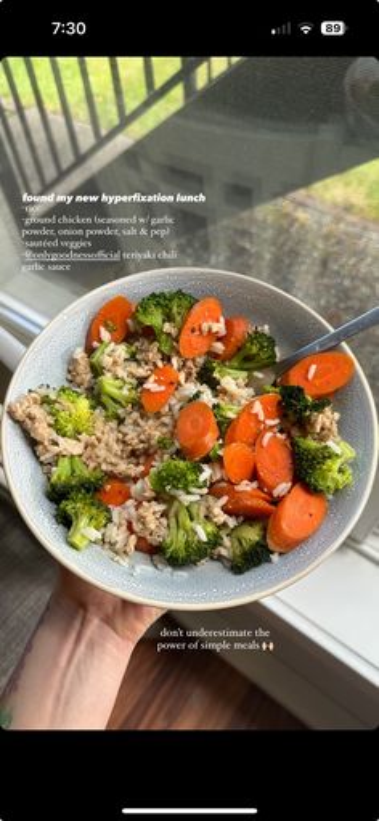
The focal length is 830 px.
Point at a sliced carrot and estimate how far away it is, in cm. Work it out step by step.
Pixel: (321, 373)
Edge pixels: (281, 383), (354, 365)
Size in pixels = sqrt((354 - 281)**2 + (383 - 365)**2) = 75 px
True size ~ 4.1 cm
Distance = focal length * true size / size in pixels = 830 * 4.1 / 75 = 45.4 cm
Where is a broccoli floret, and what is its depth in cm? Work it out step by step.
Pixel: (82, 518)
Edge pixels: (81, 490), (84, 547)
Size in pixels = sqrt((84 - 81)**2 + (547 - 490)**2) = 57 px
True size ~ 3.0 cm
Distance = focal length * true size / size in pixels = 830 * 3.0 / 57 = 43.7 cm
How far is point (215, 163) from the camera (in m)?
0.477
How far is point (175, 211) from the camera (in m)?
0.472
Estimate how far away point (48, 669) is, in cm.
50.5
